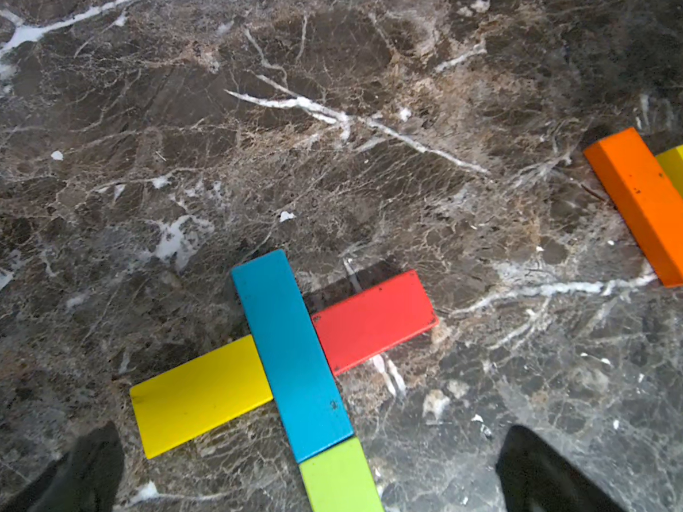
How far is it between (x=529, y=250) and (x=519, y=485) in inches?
6.63

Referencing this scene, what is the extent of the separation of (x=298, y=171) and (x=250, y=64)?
0.253 feet

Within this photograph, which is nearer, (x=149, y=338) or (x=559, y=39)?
(x=149, y=338)

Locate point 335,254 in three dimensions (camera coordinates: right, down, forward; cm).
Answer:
(-0.5, -0.1, 21.9)

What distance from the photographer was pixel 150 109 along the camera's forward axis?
22.0 centimetres

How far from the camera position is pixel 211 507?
18.2cm

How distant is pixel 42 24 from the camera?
0.220 m

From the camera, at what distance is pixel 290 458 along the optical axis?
193mm

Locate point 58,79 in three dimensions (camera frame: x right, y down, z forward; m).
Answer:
(-0.173, -0.101, 0.214)

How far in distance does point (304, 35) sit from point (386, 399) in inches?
8.51

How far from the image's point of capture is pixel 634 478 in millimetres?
220

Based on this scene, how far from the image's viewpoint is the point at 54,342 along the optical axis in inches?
7.23

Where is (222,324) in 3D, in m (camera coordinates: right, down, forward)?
(-0.063, 0.033, 0.200)

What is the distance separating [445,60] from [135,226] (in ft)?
0.732

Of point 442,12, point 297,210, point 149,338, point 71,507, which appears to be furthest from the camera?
point 442,12

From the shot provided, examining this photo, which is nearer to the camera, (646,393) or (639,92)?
(646,393)

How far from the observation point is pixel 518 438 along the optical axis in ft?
0.315

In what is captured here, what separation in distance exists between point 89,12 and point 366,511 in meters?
0.311

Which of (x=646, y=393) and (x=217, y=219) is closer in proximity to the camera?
(x=217, y=219)

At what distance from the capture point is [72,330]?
0.186 meters

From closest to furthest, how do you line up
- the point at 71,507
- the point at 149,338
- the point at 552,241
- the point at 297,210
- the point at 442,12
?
1. the point at 71,507
2. the point at 149,338
3. the point at 297,210
4. the point at 552,241
5. the point at 442,12

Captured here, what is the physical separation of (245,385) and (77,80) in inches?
7.81

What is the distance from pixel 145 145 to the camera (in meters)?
0.214
